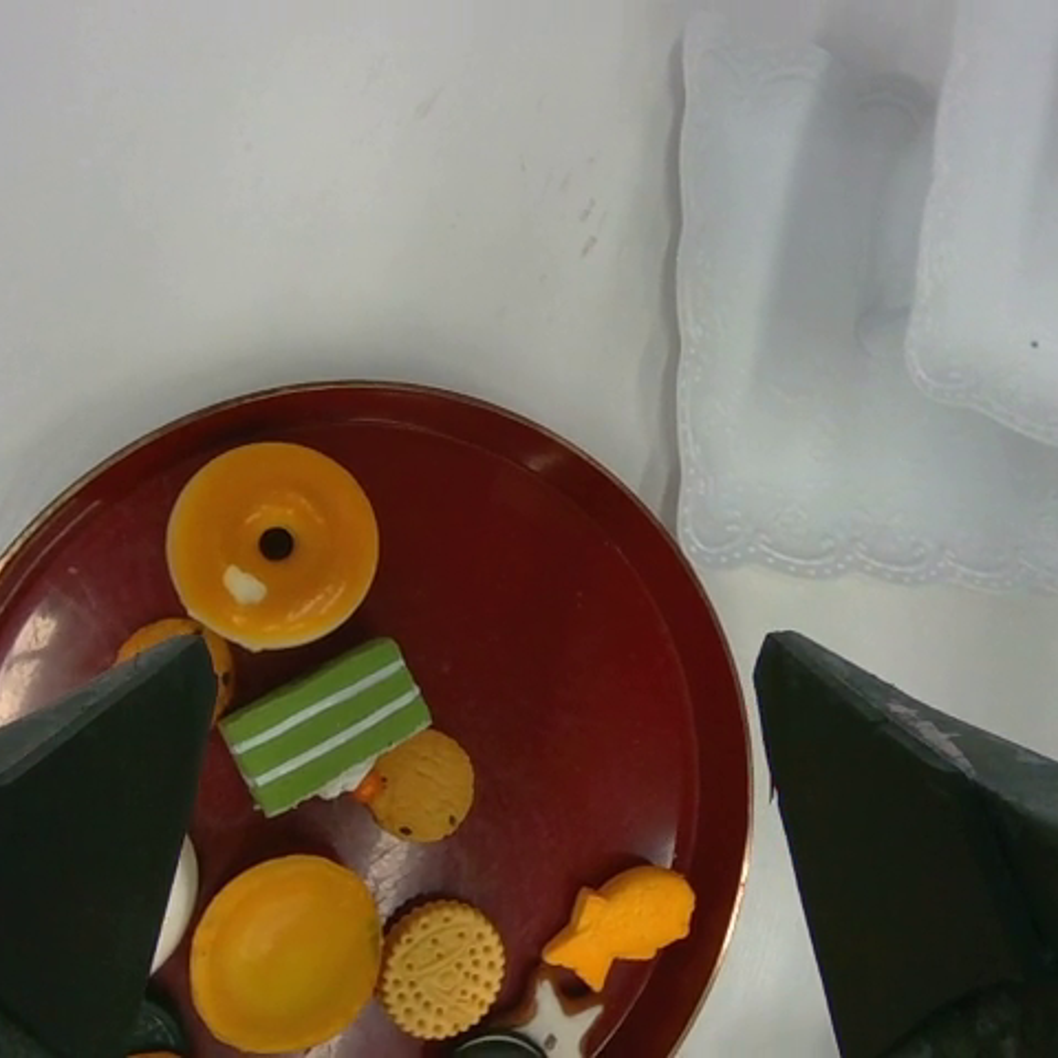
Q1. If the green striped cake and the orange fish-shaped sweet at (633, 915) got mixed up and traded places, where would the green striped cake sit relative to the orange fish-shaped sweet afterward, left or right?
A1. right

Q2. If you're looking at the orange fish-shaped sweet in the image and want to look at the green striped cake next, which way do you shift your gaze, left or right?
A2. left

Q3. To turn away from the orange donut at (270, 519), should the wrist camera pan right or left?
A3. right

